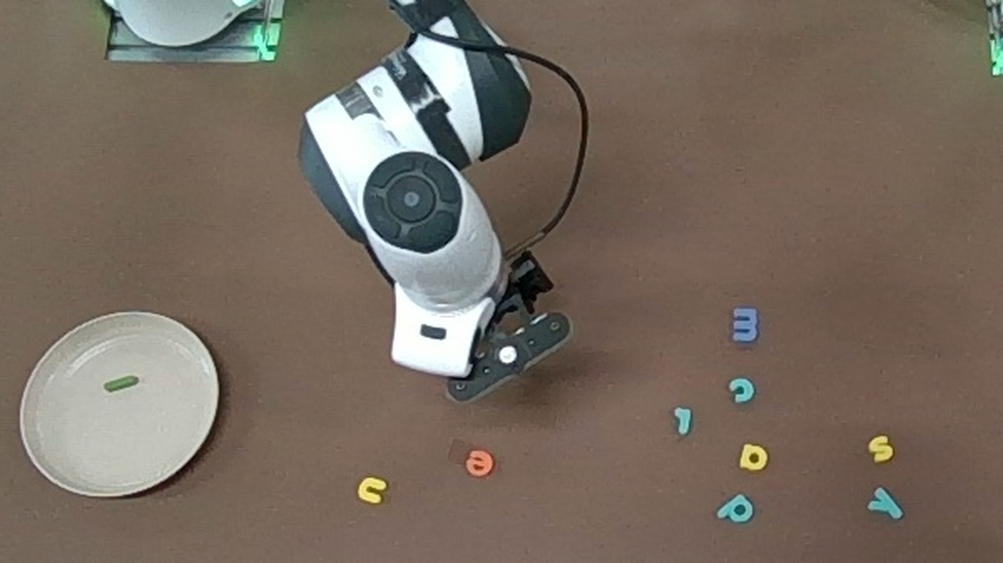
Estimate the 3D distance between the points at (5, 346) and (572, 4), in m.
0.732
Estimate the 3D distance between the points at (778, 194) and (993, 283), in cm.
25.1
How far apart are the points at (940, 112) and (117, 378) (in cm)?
94.3
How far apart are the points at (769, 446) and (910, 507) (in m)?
0.151
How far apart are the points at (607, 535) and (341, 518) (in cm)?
26.6
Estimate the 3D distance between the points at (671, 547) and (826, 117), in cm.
52.9
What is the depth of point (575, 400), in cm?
112.8
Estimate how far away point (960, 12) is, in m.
1.283
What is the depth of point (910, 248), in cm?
118.8
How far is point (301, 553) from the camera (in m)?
1.074
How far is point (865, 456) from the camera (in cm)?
110.5
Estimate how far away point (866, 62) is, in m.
1.262
